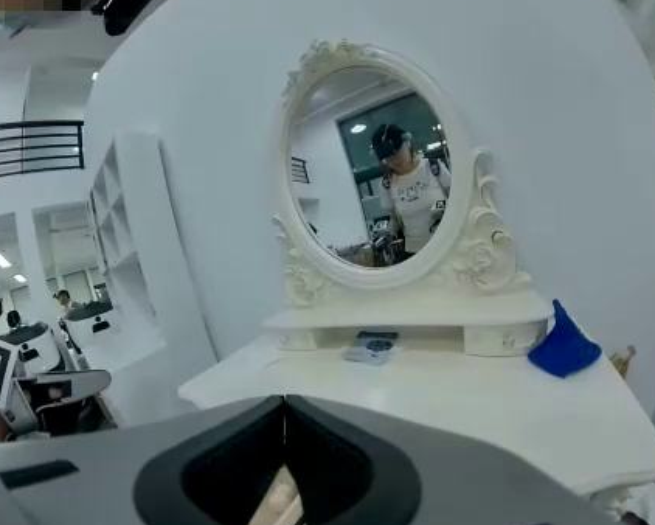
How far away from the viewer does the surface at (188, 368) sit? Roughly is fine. 101 cm, roughly.
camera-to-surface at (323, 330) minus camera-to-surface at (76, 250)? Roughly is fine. I'd say -177 cm.
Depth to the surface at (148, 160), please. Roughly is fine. I'd estimate 97 cm.
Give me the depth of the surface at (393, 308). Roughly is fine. It's roughly 59 cm from the lens.
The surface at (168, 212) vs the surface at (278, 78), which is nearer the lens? The surface at (278, 78) is in front.
